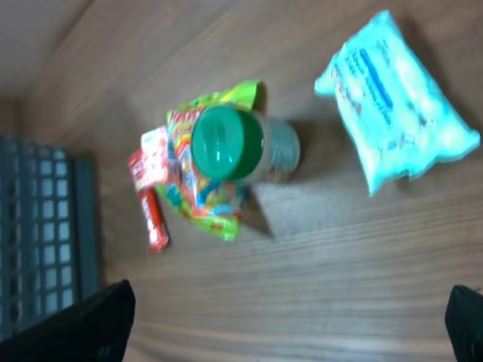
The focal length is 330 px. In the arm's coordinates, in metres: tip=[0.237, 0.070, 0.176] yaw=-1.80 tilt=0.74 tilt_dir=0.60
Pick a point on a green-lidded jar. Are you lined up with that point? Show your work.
Green-lidded jar: at (245, 144)
Spot straight below the gripper: (426, 235)
Error right in the picture ≈ -0.119 m
Error up in the picture ≈ 0.070 m
Picture right, in the arm's axes = (cos(yaw), sin(yaw)) = (cos(-1.80), sin(-1.80)) = (-0.227, -0.974)
Picture up, in the arm's axes = (-sin(yaw), cos(yaw)) = (0.974, -0.227)
Move = error right × picture right + error up × picture up = -0.119 × (-0.227, -0.974) + 0.070 × (0.974, -0.227) = (0.095, 0.100) m
Target = tip + move = (0.237, 0.070) + (0.095, 0.100) = (0.332, 0.170) m
Distance to move = √(0.095² + 0.100²) = 0.138 m
Lined up (within 0.02 m)? 0.138 ≥ 0.02, so no
